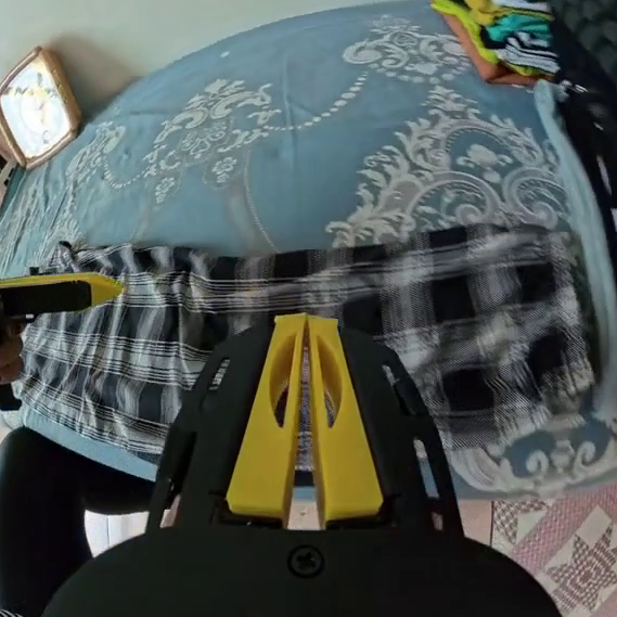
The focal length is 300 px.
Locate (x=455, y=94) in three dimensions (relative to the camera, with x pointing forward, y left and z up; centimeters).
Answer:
(28.3, -17.1, 25.2)

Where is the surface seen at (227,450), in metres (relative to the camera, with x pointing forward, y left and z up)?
(0.066, 0.020, -0.034)

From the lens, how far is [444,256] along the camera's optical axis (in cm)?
20.8

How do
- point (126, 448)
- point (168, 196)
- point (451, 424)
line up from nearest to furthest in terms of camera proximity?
point (451, 424) → point (126, 448) → point (168, 196)

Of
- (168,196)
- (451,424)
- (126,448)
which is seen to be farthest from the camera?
(168,196)

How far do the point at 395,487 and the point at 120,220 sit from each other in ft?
1.46

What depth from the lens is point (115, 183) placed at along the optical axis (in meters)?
0.41

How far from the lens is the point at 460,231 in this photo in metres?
0.21

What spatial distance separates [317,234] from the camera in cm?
25.9

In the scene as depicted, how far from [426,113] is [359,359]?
0.32m

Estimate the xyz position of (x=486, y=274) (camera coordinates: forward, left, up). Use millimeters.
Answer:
(192, -125, 25)

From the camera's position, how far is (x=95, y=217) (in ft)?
1.30

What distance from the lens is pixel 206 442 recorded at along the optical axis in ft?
0.22

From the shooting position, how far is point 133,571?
36 mm

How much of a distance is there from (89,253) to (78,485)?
0.33m

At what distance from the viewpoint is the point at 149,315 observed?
28.4 cm

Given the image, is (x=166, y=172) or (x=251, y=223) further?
(x=166, y=172)

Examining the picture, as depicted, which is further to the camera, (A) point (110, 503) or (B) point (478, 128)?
(A) point (110, 503)

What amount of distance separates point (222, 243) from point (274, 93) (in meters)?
0.26

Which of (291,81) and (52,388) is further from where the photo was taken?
(291,81)

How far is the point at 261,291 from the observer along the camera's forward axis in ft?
0.82

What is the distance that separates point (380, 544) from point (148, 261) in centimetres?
33.1

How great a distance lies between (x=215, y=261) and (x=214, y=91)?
1.185 ft
